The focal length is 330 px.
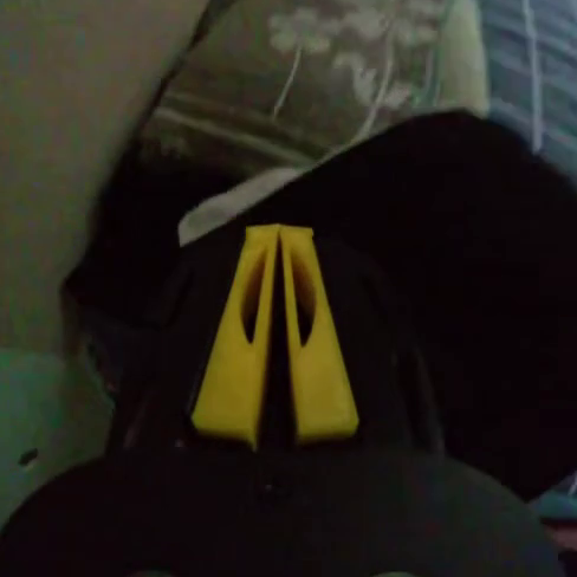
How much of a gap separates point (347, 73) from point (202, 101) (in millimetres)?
234

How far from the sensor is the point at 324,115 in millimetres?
442

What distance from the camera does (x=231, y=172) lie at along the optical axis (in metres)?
0.462

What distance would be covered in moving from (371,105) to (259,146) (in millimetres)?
185

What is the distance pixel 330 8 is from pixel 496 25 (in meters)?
0.686

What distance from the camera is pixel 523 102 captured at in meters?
0.639

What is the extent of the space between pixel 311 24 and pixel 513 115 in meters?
0.543

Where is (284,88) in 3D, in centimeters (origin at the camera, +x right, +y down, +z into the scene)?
(-0.5, -30.0, 44.6)

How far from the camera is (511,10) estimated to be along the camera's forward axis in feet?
2.366

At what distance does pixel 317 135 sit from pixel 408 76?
0.693 feet

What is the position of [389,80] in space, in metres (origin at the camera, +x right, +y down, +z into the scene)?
(0.169, -0.329, 0.458)

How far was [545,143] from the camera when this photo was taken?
609 millimetres

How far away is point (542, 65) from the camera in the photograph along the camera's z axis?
0.660 meters

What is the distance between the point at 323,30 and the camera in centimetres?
46.3

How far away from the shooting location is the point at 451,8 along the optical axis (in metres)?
0.491

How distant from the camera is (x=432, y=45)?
478mm

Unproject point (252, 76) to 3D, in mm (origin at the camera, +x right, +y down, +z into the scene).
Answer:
(-56, -327, 449)
